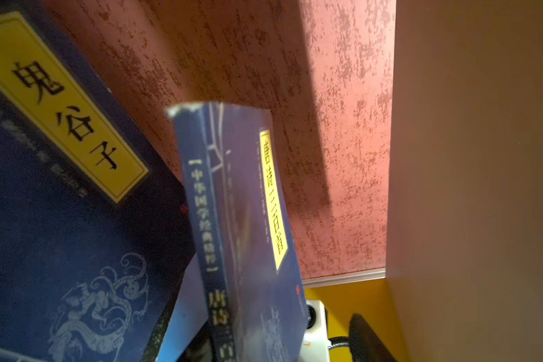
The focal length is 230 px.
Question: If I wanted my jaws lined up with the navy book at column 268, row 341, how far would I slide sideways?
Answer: 0.3 inches to the left

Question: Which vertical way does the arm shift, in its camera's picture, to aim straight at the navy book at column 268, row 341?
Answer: down

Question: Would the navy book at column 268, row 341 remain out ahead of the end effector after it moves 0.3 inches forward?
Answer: yes

